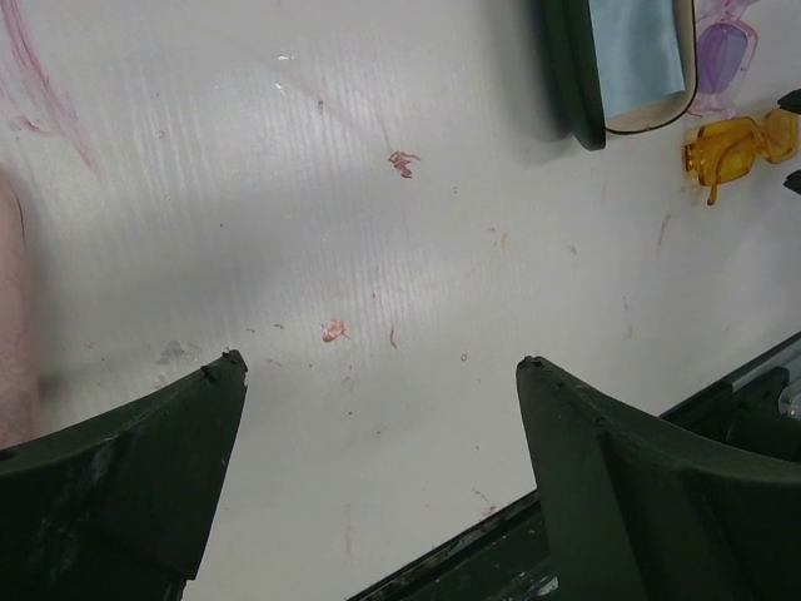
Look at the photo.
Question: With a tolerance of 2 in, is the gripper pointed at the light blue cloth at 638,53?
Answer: no

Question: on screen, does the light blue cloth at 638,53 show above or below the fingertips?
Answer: above

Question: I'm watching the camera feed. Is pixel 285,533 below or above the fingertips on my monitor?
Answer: below

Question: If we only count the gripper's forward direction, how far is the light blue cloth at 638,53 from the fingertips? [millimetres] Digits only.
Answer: 220

